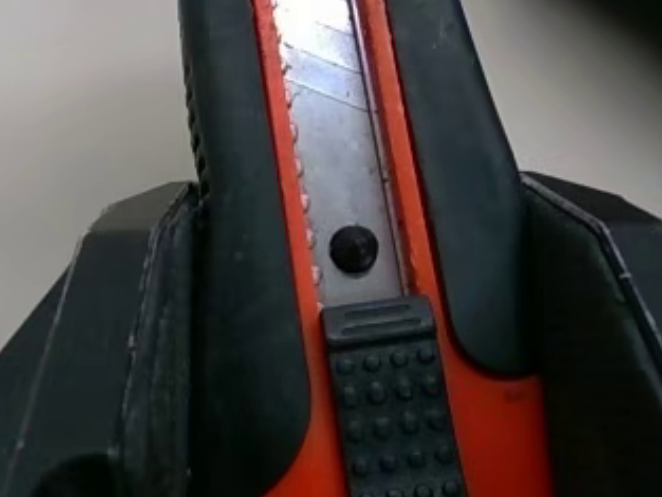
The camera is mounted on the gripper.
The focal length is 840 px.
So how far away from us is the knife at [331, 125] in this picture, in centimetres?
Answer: Roughly 9.4 cm.
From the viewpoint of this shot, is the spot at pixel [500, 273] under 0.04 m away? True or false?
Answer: false
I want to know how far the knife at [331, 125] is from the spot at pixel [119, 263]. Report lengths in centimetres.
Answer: About 3.3 cm.
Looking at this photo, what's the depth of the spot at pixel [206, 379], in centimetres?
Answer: I'd estimate 8.0 cm.
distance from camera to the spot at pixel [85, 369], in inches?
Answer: 2.4 in or so.
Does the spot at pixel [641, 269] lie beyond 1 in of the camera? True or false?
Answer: true
